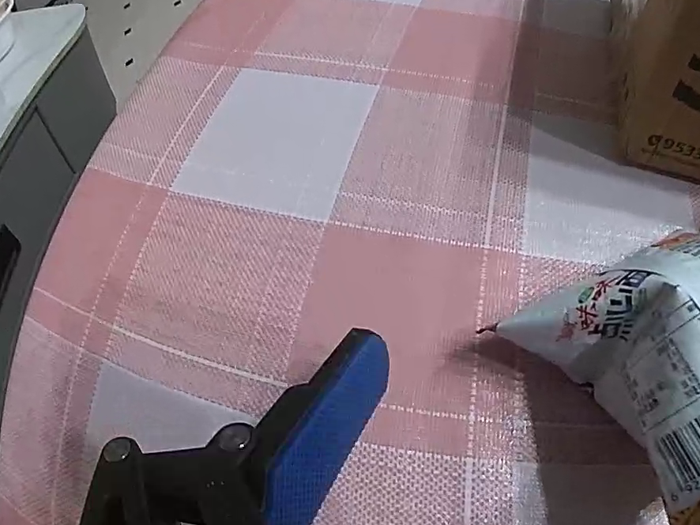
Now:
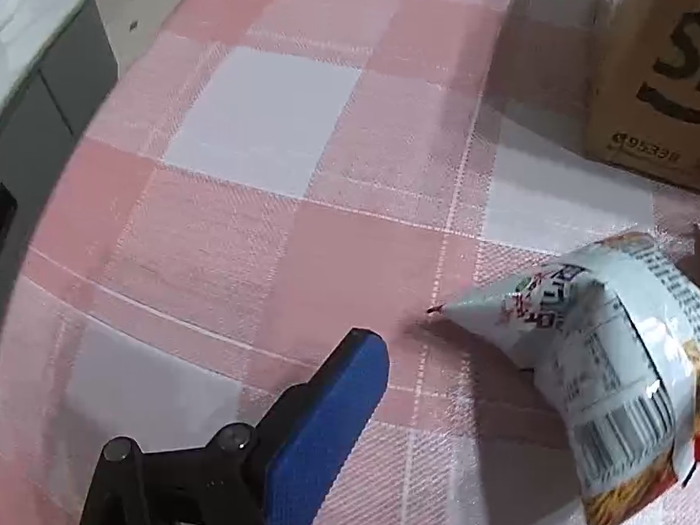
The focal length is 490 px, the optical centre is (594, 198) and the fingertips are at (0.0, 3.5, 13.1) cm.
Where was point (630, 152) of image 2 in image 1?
[665, 154]
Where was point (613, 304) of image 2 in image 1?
[687, 306]
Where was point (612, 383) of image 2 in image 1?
[694, 388]
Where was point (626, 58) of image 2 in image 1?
[660, 57]
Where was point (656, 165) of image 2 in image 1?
[692, 166]
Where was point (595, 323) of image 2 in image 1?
[669, 328]
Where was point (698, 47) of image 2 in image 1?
out of view
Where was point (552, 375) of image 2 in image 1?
[621, 388]
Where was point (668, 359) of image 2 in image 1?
out of view
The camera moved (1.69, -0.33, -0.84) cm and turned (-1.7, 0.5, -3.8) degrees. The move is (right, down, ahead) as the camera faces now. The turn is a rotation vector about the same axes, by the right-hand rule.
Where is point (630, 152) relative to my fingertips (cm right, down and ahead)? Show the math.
In image 1: (665, 154)
Lens distortion: small
With the camera's turn undone = (665, 154) rotated by (1.7, -0.5, 3.8) degrees = (664, 144)
Parallax in x = 664 − 630 = 34 px
Pixels from centre = 664 − 594 = 70 px
Depth = (focal length × move right − pixels from centre × move ahead) / parallax = (490 × 1.69 − 70 × (-0.84)) / 34 = (828.1 − (-58.8)) / 34 = 886.9 / 34 = 26.1 cm
Right of the camera = (x − centre x) × depth / focal length = (630 − 594) × 26.1 / 490 = 1.9 cm
Down from the camera = (y − centre y) × depth / focal length = (152 − 198) × 26.1 / 490 = -2.5 cm
From the fingertips = (right, down, depth) − fingertips = (1.9, -2.5, 26.1) − (0.0, 3.5, 13.1) = (1.9, -6.0, 13.0) cm
Between the fingers? no
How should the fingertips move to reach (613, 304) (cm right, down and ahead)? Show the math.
In image 1: (687, 306)
Lens distortion: small
With the camera's turn undone = (687, 306) rotated by (1.7, -0.5, 3.8) degrees = (675, 296)
Parallax in x = 675 − 613 = 62 px
Pixels from centre = 675 − 594 = 81 px
Depth = (focal length × move right − pixels from centre × move ahead) / parallax = (490 × 1.69 − 81 × (-0.84)) / 62 = (828.1 − (-68.04)) / 62 = 896.14 / 62 = 14.5 cm
Right of the camera = (x − centre x) × depth / focal length = (613 − 594) × 14.5 / 490 = 0.6 cm
Down from the camera = (y − centre y) × depth / focal length = (304 − 198) × 14.5 / 490 = 3.1 cm
From the fingertips = (right, down, depth) − fingertips = (0.6, 3.1, 14.5) − (0.0, 3.5, 13.1) = (0.6, -0.4, 1.4) cm
Between the fingers? maybe
